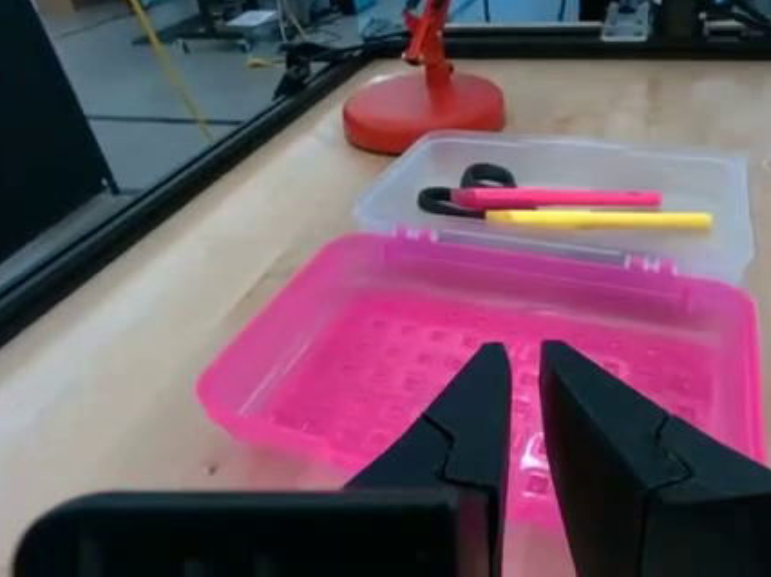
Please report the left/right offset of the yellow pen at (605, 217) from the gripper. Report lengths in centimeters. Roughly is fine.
right 8 centimeters
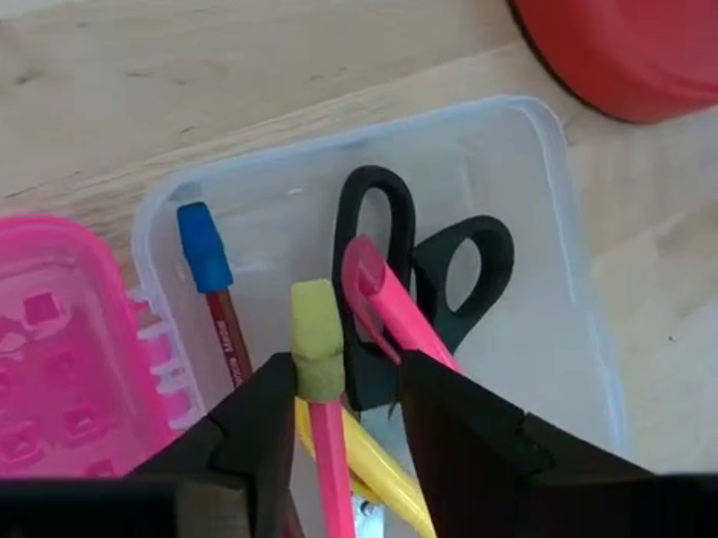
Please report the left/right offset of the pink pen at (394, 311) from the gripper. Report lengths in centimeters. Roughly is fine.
right 2 centimeters
